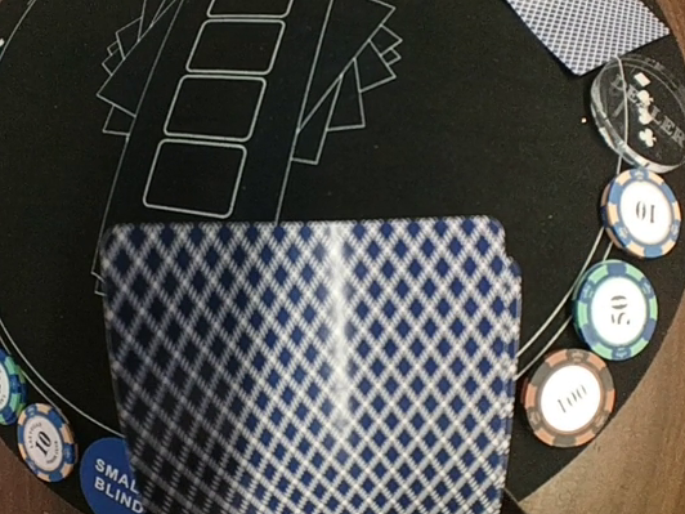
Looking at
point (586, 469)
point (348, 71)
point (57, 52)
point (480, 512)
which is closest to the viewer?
point (480, 512)

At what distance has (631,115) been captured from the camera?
164mm

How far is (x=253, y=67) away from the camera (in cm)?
19.0

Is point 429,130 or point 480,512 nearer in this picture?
point 480,512

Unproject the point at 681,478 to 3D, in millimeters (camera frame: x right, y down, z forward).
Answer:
(159, 103, 141)

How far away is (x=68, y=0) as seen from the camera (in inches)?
8.57

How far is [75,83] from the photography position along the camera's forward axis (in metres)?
0.20

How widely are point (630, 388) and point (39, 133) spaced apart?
32.4 cm

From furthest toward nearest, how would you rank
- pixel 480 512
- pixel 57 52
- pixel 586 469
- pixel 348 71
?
1. pixel 57 52
2. pixel 348 71
3. pixel 586 469
4. pixel 480 512

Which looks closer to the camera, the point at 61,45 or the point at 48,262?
the point at 48,262

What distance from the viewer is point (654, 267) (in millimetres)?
156

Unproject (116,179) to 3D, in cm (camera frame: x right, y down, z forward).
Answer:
(-10.9, -3.7, 18.8)

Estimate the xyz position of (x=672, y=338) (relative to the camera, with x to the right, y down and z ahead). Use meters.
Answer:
(0.148, 0.036, 0.153)

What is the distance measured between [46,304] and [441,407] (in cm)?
20.3

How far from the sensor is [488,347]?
62mm

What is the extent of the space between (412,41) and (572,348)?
15.1cm

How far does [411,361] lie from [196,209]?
14.6cm

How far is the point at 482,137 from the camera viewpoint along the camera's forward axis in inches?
6.84

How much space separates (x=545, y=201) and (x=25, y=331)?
257mm

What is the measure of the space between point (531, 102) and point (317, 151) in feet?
0.32

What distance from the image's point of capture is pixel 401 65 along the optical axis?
0.600 ft

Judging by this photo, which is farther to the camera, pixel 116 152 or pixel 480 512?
pixel 116 152

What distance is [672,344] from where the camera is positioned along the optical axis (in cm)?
15.3
